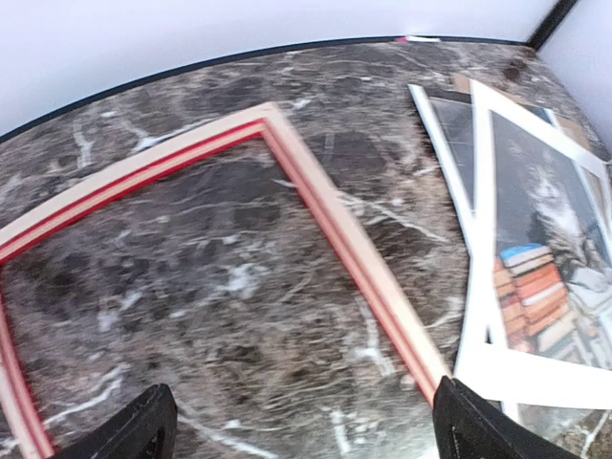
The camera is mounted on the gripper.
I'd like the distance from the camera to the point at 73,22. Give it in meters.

0.224 m

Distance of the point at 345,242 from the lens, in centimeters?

27.1 cm

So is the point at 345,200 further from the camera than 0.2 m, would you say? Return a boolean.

True

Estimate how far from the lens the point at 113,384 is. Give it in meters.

0.206 m

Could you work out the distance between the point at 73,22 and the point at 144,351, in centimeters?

31.4 cm

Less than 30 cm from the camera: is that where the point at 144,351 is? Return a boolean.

True

